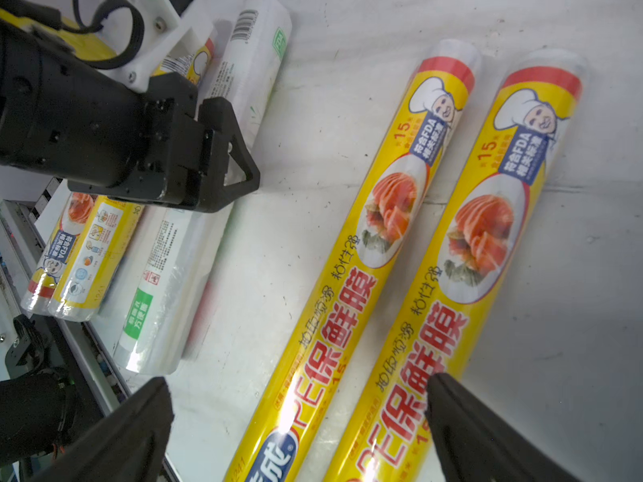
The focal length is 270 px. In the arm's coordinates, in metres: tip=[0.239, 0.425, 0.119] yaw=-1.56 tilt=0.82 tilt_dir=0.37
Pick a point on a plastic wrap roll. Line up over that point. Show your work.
Plastic wrap roll: at (385, 442)
Going straight down, the gripper lands at: (340, 363)
Gap right in the image ~ 0.023 m
Gap up in the image ~ -0.033 m
Image right, in the arm's axes = (cos(yaw), sin(yaw)) = (cos(-1.56), sin(-1.56)) = (0.011, -1.000)
Image up, in the arm's axes = (-sin(yaw), cos(yaw)) = (1.000, 0.011)
Move = gap right * image right + gap up * image up = 0.023 * (0.011, -1.000) + (-0.033) * (1.000, 0.011) = (-0.033, -0.023) m
Target = tip + move = (0.239, 0.425) + (-0.033, -0.023) = (0.206, 0.402) m
Distance to move = sqrt((-0.033)**2 + (-0.023)**2) = 0.040 m
Lined up already (within 0.02 m)? 0.040 >= 0.02, so no
